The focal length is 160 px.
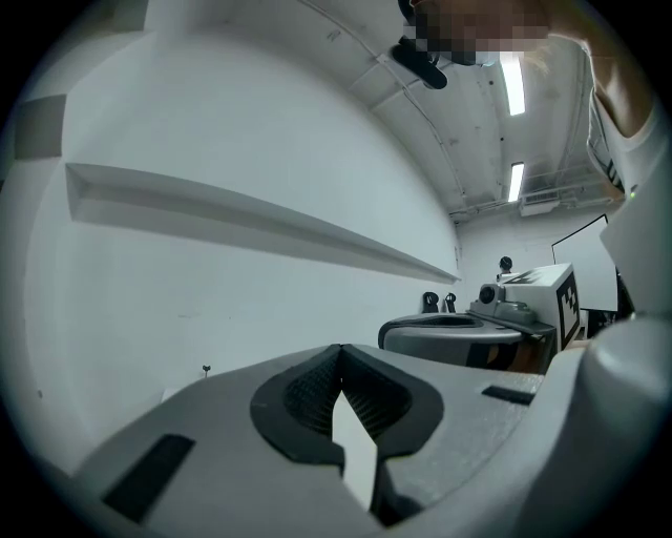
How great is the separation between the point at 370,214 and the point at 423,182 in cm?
188.6

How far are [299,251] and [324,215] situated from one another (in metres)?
0.223

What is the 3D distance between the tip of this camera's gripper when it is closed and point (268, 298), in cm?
64.9

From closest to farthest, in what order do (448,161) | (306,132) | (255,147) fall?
(255,147)
(306,132)
(448,161)

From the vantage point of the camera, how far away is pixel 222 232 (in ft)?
1.855

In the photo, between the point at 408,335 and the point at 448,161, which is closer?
the point at 408,335

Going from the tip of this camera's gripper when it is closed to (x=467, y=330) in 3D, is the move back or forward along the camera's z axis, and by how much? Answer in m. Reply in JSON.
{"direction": "back", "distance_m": 0.023}

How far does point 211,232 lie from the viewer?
1.760ft

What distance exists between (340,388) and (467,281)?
4766 millimetres

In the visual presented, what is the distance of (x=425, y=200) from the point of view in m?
1.987

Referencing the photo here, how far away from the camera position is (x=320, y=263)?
2.891 ft

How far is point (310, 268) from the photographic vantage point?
0.832 m

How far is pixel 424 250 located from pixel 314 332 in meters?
1.454

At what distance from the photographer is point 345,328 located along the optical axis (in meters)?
0.948

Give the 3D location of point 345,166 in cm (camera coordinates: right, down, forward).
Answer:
(5.0, -63.0, 89.9)

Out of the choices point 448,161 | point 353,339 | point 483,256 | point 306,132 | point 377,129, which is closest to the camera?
point 306,132

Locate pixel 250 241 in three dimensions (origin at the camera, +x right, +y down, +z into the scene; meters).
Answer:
(-0.385, -0.114, 0.643)

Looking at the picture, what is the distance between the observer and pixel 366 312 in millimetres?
1093

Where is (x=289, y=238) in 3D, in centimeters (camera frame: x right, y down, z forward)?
(-24.4, -14.6, 77.1)

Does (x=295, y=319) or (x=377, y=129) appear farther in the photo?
(x=377, y=129)

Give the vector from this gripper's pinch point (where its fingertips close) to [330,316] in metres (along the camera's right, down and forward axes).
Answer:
(-0.052, 0.231, 0.771)

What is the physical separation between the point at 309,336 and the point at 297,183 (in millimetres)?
750

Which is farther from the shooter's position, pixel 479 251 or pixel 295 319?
pixel 479 251

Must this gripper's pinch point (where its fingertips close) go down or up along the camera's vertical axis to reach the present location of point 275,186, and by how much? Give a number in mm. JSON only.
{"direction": "up", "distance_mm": 381}

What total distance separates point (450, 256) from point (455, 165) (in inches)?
66.55

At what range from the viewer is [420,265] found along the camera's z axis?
1.712 m

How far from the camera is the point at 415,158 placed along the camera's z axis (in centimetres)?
201.4
